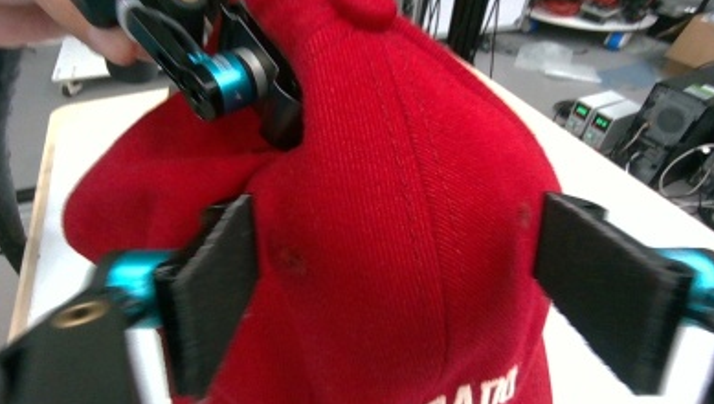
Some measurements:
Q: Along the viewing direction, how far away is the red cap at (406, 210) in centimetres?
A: about 9.6 centimetres
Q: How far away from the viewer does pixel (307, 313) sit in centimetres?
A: about 10.9 centimetres
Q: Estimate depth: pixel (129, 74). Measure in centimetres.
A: about 18.8 centimetres
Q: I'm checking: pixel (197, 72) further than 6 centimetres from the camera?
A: yes
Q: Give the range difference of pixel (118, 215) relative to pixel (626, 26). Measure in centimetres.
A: about -233.2 centimetres
